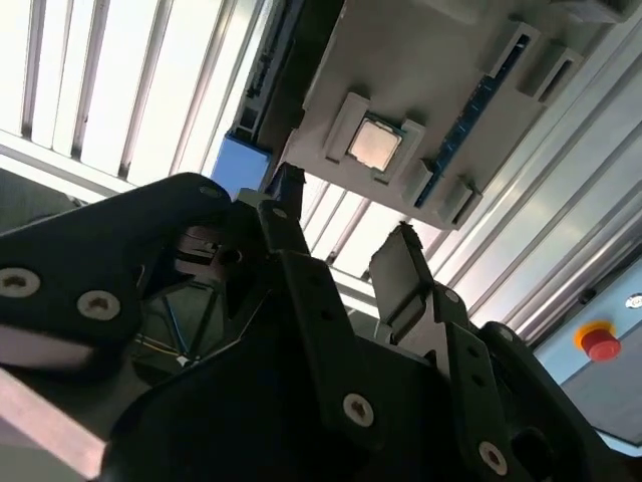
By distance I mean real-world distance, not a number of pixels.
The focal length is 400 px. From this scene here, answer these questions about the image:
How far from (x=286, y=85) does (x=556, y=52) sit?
21.5 centimetres

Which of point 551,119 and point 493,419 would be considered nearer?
point 493,419

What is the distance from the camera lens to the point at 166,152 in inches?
13.07

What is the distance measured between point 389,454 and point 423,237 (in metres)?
0.32

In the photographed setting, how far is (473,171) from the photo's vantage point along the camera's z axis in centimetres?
32.5

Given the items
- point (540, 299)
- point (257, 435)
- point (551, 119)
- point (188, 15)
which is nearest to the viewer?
point (257, 435)

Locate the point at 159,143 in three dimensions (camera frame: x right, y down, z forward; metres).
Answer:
(-0.132, -0.079, 0.328)

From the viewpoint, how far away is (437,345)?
9.6cm

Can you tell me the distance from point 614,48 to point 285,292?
1.079 ft

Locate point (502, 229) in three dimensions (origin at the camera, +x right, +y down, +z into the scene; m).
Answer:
(0.166, -0.009, 0.361)

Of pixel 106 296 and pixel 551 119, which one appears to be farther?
pixel 551 119

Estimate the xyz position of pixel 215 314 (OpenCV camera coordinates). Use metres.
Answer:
(-0.372, 0.271, 1.426)

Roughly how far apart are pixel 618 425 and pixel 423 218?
35.9 centimetres

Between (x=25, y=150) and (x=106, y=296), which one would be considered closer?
(x=106, y=296)

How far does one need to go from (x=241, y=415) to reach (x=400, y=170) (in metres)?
0.28

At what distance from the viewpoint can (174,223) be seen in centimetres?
9.0

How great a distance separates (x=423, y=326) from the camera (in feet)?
0.36

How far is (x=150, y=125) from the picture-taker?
0.32 m

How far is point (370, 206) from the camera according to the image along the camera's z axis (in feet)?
1.16

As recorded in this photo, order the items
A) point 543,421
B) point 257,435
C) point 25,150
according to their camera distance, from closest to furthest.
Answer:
point 257,435
point 543,421
point 25,150

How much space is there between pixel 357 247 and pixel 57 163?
27.3 cm

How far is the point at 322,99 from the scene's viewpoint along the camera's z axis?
29.6 centimetres

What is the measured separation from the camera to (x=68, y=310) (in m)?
0.06
